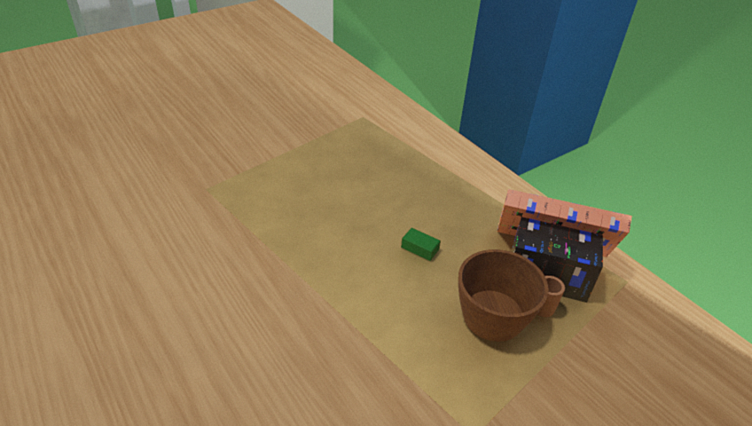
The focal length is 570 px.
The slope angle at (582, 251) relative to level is 0°.
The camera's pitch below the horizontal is 42°.
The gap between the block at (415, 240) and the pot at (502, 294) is 7 centimetres.
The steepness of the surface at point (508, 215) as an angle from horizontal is 62°.
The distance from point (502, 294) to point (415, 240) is 14 centimetres.
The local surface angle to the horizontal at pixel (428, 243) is 1°.
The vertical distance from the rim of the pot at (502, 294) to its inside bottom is 6 centimetres.
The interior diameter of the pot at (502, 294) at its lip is 10 centimetres.
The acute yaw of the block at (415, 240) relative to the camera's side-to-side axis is 32°.
